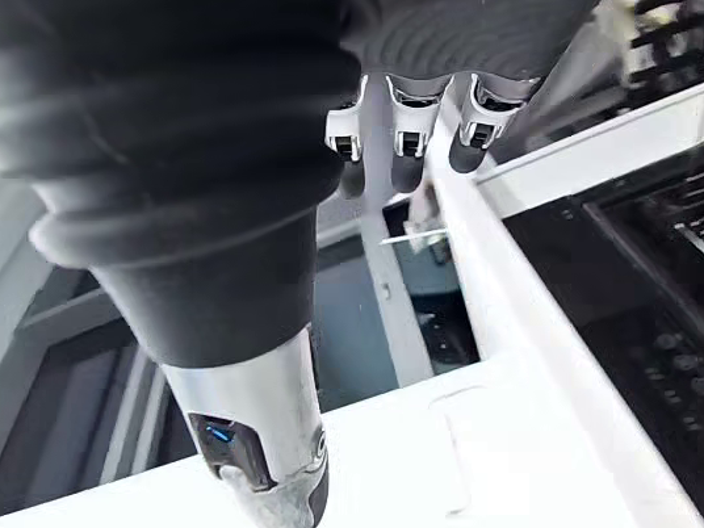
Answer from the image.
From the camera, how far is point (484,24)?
Approximately 0.077 m.
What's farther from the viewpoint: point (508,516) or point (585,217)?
Point (508,516).
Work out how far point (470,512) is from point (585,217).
Approximately 0.616 m.
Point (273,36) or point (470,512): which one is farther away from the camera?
Point (470,512).
